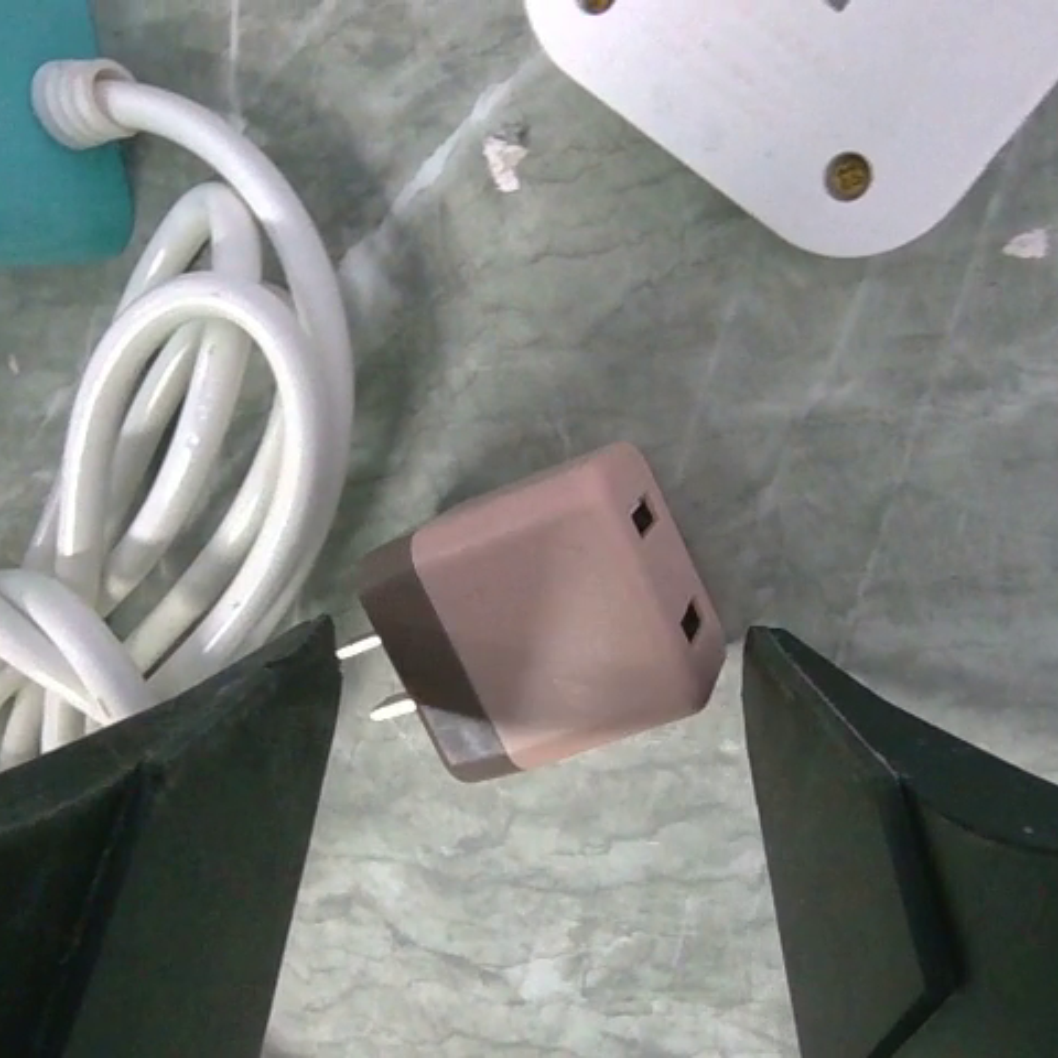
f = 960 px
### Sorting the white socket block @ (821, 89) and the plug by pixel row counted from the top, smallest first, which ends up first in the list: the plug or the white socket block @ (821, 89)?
The white socket block.

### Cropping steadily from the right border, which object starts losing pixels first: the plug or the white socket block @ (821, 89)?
The white socket block.

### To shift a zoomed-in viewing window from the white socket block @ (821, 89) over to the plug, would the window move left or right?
Left.

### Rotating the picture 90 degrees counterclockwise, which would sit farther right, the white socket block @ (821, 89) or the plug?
The plug.

